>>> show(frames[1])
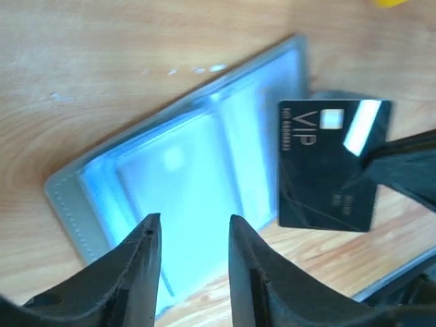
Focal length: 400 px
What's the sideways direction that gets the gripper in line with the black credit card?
right

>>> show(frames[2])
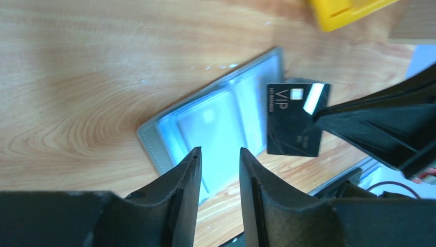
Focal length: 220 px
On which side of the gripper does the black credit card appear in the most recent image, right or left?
right

